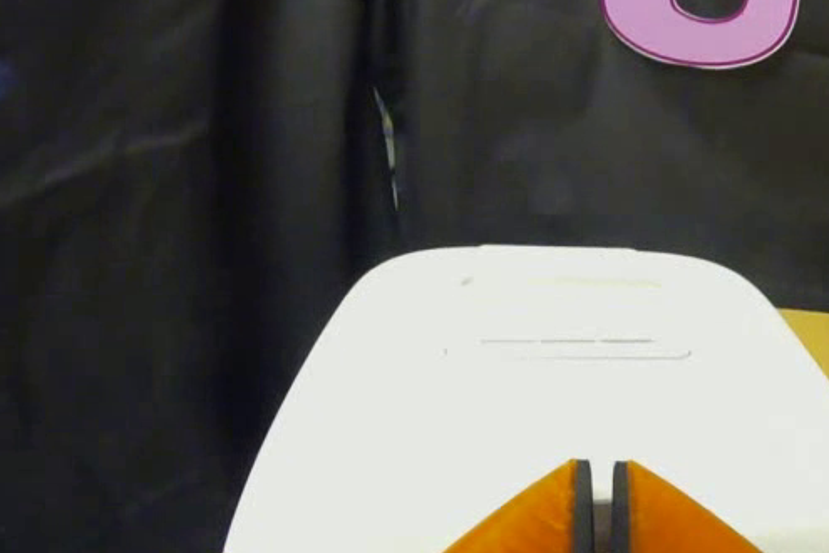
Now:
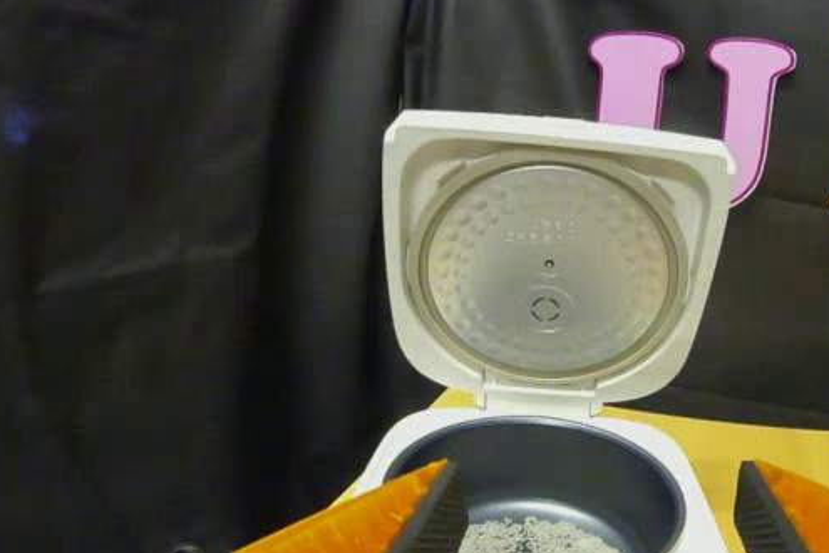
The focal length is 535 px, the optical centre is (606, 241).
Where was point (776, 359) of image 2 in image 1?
[812, 233]
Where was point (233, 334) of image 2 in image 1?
[193, 239]
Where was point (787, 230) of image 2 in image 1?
[823, 89]
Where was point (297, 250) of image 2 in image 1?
[263, 137]
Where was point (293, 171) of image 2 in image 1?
[255, 47]
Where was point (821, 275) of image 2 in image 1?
out of view
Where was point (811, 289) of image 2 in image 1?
out of view
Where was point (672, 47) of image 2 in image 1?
out of view
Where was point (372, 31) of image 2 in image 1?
out of view
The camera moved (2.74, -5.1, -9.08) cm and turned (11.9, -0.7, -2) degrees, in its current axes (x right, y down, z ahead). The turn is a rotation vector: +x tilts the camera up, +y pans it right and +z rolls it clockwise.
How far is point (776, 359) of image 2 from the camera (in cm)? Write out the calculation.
Same point in image 1: (812, 233)
Lens distortion: too large to triangulate
Estimated depth ≈ 73.8 cm
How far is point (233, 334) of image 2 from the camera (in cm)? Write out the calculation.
Same point in image 1: (193, 239)
Lens distortion: too large to triangulate
Estimated depth ≈ 49.8 cm
